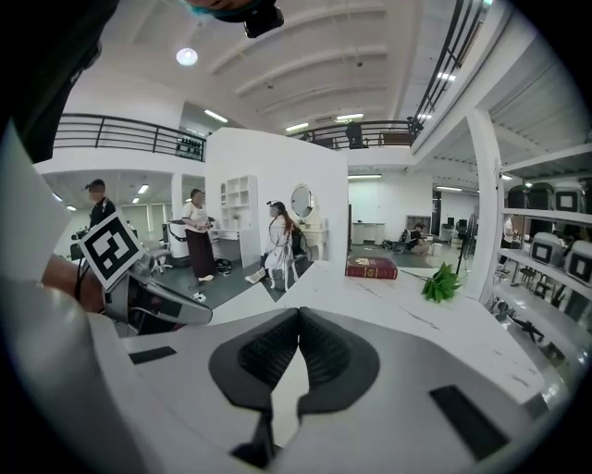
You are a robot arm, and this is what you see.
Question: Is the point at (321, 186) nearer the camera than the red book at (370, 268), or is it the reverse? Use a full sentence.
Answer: Comparing the point at (321, 186) with the red book at (370, 268), the nearer to the camera is the red book at (370, 268).

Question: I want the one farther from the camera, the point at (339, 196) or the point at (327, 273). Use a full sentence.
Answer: Between the point at (339, 196) and the point at (327, 273), the one lying at greater depth is the point at (339, 196).

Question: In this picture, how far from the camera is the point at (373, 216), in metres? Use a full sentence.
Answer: Along the camera's viewing axis, the point at (373, 216) is 4.54 m out.

